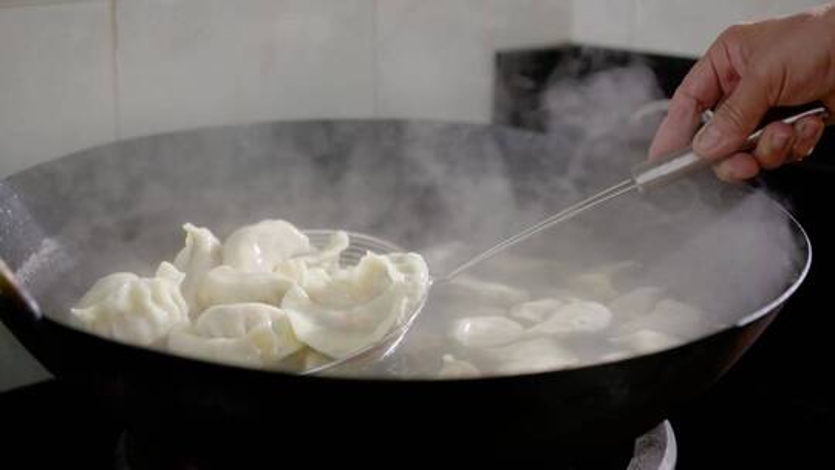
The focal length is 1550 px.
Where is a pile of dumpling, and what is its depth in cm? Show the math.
Pixel: (257, 297)
Endpoints: (71, 309), (424, 291)
Apparent span = √((424 − 71)² + (309 − 291)²) = 353 px
Physical span ≈ 18.9 cm
Depth = focal length × physical span / apparent span = 1550 × 18.9 / 353 = 83.0 cm
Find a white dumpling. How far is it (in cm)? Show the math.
Pixel: (356, 303)
Endpoints: (296, 331), (427, 271)
Apparent span = √((427 − 296)² + (331 − 271)²) = 144 px
Physical span ≈ 7.7 cm
Depth = focal length × physical span / apparent span = 1550 × 7.7 / 144 = 82.9 cm
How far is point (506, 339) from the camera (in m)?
0.88
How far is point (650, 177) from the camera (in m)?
0.82
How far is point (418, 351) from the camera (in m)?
0.85
